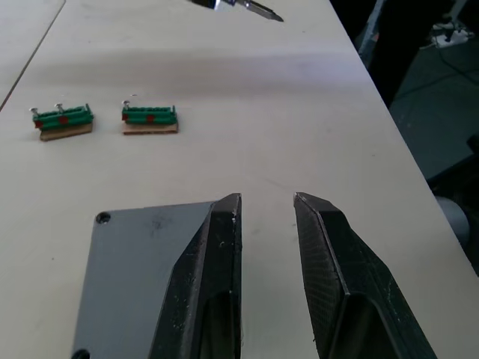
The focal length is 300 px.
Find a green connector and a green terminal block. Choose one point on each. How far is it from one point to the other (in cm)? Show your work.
Green connector: at (132, 115), depth: about 25.8 cm
Green terminal block: at (62, 119), depth: about 25.1 cm
Difference across the image: about 5.8 cm
Depth difference = 25.8 - 25.1 = 0.7 cm
Distance = sqrt(difference across the image^2 + depth difference^2) = sqrt(5.8^2 + 0.7^2) = 5.8 cm
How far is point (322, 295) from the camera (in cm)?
6.8
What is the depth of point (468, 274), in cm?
20.1
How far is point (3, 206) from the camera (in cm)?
21.7
